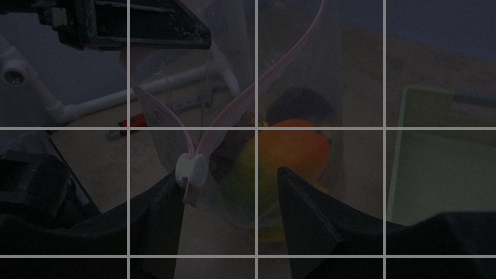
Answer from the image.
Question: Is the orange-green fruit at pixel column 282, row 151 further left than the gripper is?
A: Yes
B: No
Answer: B

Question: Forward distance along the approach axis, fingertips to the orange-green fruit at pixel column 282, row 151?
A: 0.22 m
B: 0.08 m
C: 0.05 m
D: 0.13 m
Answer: C

